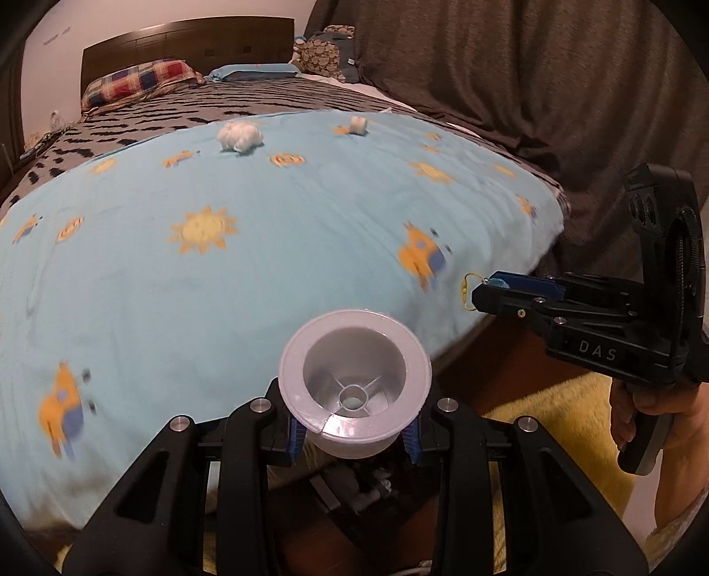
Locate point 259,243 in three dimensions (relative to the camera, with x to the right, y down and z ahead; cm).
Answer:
(-7.3, -3.2, 19.5)

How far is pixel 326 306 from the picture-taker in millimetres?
169

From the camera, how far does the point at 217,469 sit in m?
0.087

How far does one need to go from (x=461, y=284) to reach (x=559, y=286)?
9.1 centimetres

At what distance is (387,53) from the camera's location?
105.3 cm

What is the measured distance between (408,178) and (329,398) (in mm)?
288

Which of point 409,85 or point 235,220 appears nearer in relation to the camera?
point 235,220

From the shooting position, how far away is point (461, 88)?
0.892 metres

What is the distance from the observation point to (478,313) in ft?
0.794

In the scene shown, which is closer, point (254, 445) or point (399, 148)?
point (254, 445)

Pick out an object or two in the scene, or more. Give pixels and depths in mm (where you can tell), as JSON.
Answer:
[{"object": "white crumpled tissue", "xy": [239, 137], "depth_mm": 305}, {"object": "small white roll", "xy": [358, 125], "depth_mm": 427}, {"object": "brown curtain", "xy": [509, 66]}, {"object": "white plastic spool", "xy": [354, 380], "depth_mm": 97}, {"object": "yellow rug", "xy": [553, 407]}, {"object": "light blue blanket", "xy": [265, 265], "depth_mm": 181}]

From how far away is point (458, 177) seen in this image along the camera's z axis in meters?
0.351

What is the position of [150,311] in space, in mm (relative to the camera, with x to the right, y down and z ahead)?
(-130, 16, 137)

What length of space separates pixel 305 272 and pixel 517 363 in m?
0.881

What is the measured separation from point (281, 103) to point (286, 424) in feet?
2.601

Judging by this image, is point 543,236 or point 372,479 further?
point 372,479

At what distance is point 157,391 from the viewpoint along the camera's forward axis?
110 mm

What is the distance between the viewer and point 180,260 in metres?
0.169
